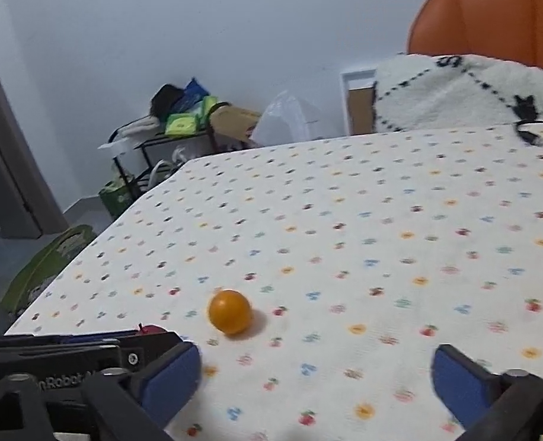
**Of the two, the spot at (158, 231) and the spot at (4, 48), which is closest to the camera? Reply in plain English.**
I'd say the spot at (158, 231).

**Depth order question: does the spot at (505, 337) come after the spot at (30, 203) going away from the camera?**
no

**Determine whether the spot at (64, 126) is located at a distance greater than 6 m from the camera.**
no

**Checking: how far is the spot at (293, 67) from my camera right now? I need it in metres. Reply in plain English.**
Looks like 1.72 m.

**Need depth of the spot at (219, 24) from the camera. I need it in metres. Reply in plain English.**
Depth: 1.73 m.

**If you stretched a string from the spot at (4, 48) straight to the spot at (219, 24), how long would it be? I need it in metres. Reply in plain English.**
I get 1.50 m.

**Using depth, how far is the spot at (30, 203) from the spot at (158, 231)? I need it in metres. Reply in plain English.**
2.70 m

